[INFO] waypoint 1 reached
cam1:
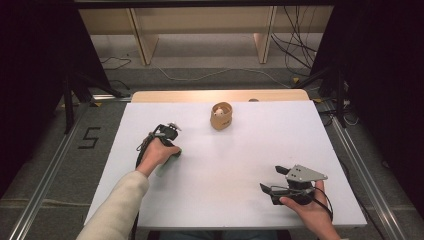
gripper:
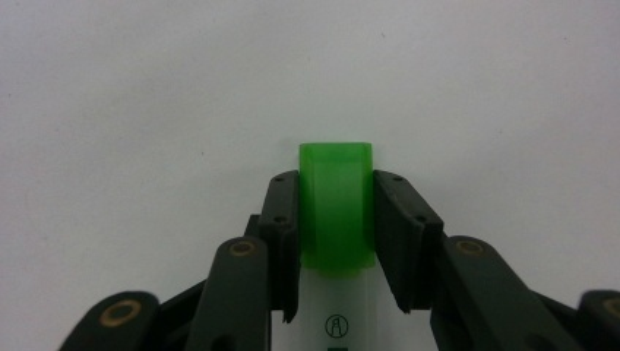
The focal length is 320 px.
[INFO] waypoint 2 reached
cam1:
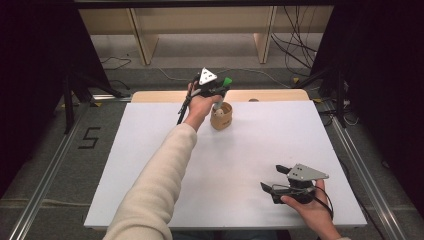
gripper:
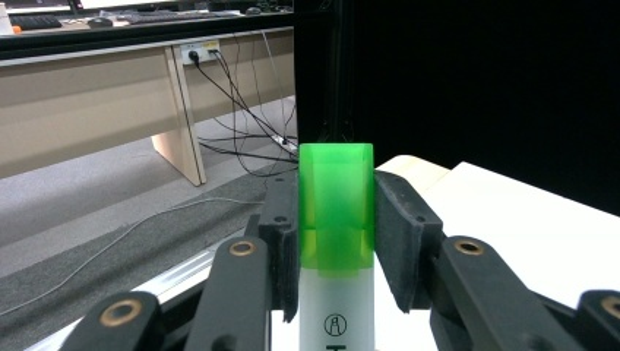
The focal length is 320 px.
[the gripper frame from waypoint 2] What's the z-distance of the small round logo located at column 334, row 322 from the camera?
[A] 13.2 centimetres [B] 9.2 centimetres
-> [B] 9.2 centimetres
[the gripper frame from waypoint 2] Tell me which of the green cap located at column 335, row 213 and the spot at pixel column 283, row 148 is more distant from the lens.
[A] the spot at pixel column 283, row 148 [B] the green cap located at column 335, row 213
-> [A] the spot at pixel column 283, row 148
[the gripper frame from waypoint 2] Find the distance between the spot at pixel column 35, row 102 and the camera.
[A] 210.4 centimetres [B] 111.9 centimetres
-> [B] 111.9 centimetres
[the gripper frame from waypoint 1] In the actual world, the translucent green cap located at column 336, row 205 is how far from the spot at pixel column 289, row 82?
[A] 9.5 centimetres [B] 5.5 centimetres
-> [B] 5.5 centimetres
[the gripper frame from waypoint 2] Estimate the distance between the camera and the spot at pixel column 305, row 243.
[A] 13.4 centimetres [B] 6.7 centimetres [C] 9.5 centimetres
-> [C] 9.5 centimetres
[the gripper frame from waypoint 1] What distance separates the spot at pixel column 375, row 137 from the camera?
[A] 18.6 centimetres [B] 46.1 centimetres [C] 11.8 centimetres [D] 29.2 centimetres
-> [C] 11.8 centimetres
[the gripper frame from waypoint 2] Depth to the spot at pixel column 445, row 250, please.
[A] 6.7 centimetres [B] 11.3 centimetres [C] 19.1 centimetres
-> [A] 6.7 centimetres
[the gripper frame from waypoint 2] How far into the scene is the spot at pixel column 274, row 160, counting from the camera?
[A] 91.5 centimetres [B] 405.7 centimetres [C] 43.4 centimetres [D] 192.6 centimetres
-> [D] 192.6 centimetres
